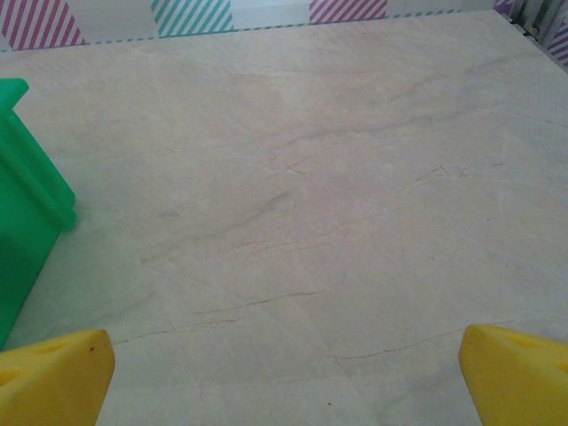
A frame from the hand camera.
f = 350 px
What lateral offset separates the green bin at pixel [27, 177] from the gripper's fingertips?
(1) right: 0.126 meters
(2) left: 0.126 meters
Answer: 2
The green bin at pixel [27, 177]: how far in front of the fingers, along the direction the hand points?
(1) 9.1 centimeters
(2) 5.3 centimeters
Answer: 1
